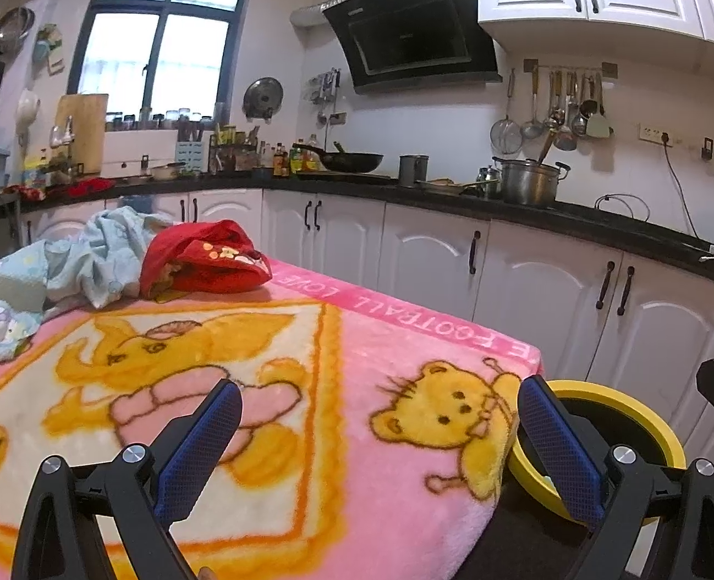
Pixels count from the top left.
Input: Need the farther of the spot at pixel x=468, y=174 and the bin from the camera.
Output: the spot at pixel x=468, y=174
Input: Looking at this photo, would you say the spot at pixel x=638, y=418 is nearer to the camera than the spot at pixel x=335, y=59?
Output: yep
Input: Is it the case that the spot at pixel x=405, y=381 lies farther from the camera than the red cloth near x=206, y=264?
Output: nope
